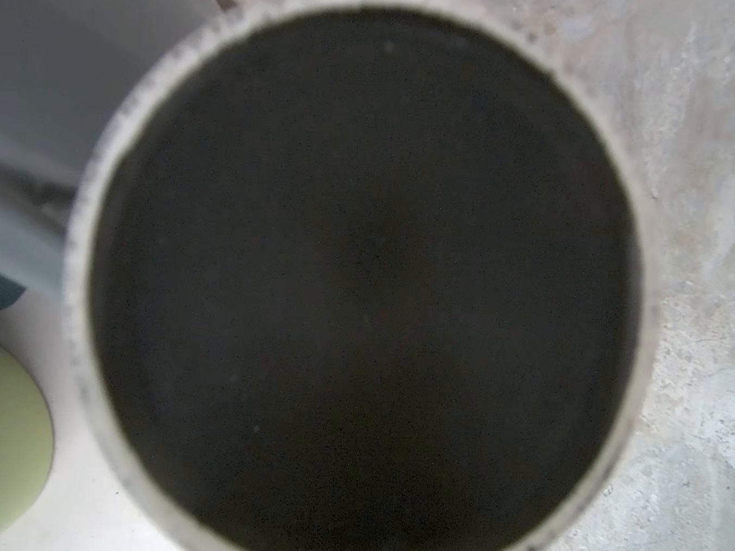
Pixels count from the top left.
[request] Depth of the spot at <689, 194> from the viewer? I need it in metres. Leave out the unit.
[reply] 0.146
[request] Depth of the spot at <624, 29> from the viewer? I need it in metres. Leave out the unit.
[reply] 0.143
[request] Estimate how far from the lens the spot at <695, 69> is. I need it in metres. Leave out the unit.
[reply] 0.143
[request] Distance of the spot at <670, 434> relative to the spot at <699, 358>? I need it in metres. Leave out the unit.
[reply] 0.035
